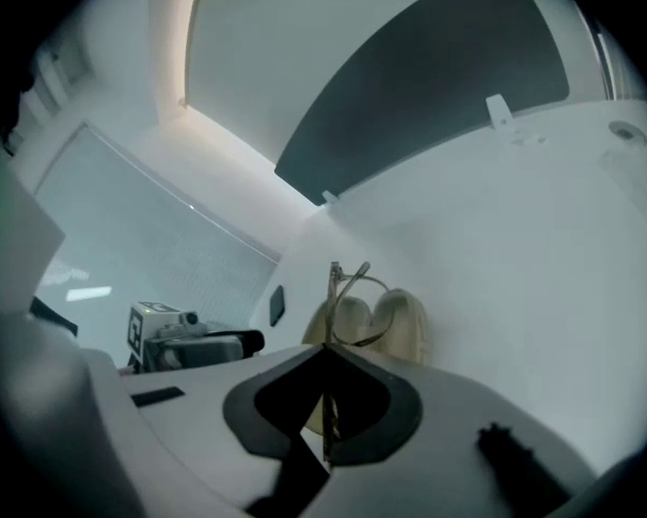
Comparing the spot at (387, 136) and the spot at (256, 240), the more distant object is the spot at (256, 240).
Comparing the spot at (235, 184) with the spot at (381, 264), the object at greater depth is the spot at (235, 184).
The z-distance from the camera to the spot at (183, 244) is 611 millimeters.
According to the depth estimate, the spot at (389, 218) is 286 millimeters from the camera.
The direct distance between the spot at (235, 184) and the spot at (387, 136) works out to 738 millimeters.
